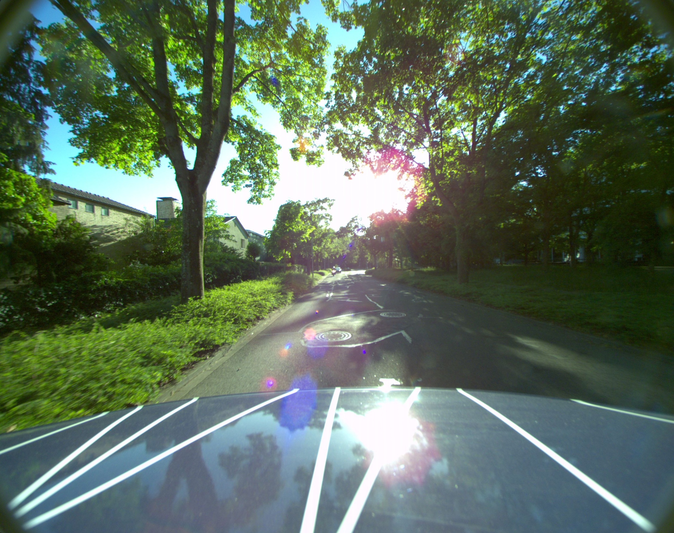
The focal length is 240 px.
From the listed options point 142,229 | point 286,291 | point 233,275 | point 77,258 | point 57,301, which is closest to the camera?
point 57,301

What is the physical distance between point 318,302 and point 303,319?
3547 millimetres

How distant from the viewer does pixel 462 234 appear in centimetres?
1194

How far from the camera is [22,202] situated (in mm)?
6371

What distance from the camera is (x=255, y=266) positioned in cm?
2024

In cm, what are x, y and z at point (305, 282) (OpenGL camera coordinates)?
(-221, -89, -1612)

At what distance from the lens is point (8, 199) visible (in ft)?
18.8

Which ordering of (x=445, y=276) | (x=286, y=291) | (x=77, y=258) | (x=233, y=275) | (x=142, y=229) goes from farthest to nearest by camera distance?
(x=445, y=276) → (x=142, y=229) → (x=233, y=275) → (x=286, y=291) → (x=77, y=258)

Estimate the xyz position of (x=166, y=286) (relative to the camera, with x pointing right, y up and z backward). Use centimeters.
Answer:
(-743, -74, -1024)

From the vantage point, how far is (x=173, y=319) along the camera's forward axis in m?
5.26

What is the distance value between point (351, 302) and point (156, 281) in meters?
8.54

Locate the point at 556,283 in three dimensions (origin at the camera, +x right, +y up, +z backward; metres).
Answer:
(12.10, -0.76, -13.13)

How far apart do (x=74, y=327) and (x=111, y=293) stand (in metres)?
1.50

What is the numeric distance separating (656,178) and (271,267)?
27.2 meters

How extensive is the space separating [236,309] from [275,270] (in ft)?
75.6

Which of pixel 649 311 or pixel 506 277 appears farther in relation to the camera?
pixel 506 277

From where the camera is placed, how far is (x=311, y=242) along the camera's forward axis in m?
29.6

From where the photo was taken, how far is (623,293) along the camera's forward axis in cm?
928

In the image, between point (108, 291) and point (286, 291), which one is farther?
point (286, 291)

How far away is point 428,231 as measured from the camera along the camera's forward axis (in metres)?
27.1

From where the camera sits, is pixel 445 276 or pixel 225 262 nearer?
pixel 225 262

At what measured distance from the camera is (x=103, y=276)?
7.98m

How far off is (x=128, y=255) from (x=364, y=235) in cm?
3437
